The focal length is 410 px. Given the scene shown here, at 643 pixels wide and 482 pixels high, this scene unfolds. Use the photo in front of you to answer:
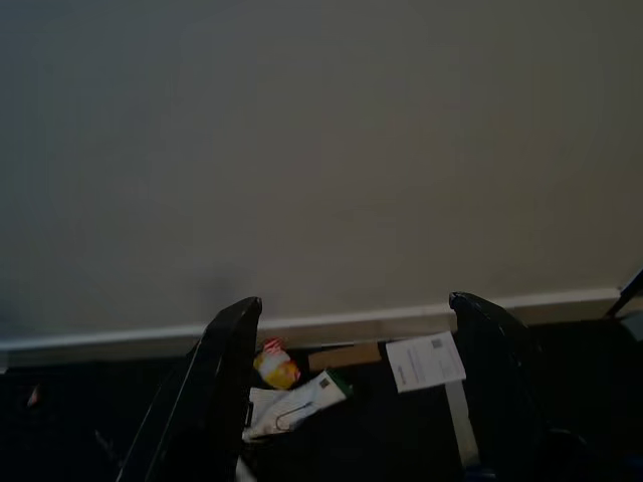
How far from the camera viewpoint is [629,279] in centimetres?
71.7

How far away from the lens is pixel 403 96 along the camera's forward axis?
420 mm

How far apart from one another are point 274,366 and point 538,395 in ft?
2.384

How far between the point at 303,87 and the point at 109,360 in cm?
72.2

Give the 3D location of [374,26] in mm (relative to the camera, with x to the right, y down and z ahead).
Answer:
(49, -192, 365)

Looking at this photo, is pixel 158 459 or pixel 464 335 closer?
pixel 158 459

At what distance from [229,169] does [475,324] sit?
0.422 metres

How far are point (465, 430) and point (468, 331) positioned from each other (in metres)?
0.696

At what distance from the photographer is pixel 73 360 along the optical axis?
0.827 metres

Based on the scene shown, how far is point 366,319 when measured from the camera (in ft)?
2.468

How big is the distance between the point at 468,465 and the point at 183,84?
69.5 cm

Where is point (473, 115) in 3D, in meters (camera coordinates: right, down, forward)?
(0.168, -0.133, 0.441)

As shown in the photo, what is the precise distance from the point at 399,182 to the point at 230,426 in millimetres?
455

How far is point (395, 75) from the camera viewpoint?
0.402m

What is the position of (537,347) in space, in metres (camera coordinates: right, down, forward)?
(0.043, 0.022, 0.080)

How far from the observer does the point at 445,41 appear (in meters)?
0.378

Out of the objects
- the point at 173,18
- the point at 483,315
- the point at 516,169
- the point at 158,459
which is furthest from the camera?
the point at 516,169

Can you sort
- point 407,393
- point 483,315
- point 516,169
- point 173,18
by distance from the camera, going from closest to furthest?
point 483,315 < point 173,18 < point 516,169 < point 407,393

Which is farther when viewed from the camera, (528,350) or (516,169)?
(516,169)

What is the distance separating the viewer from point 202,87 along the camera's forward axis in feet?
1.318

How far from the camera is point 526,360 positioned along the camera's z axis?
0.253ft

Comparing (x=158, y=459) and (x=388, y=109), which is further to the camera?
(x=388, y=109)

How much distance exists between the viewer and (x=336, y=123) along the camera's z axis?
1.443 ft
